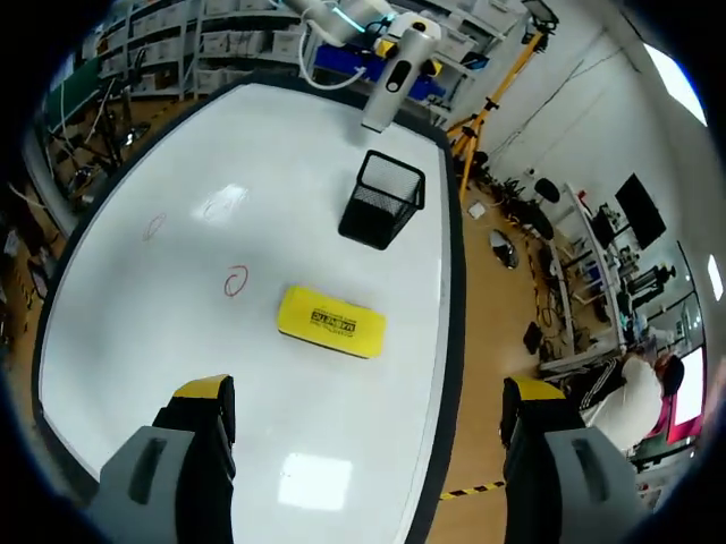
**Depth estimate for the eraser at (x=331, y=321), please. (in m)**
About 0.234m.

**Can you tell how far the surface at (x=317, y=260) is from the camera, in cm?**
About 28.7cm.

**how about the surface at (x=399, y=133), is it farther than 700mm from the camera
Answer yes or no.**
No.

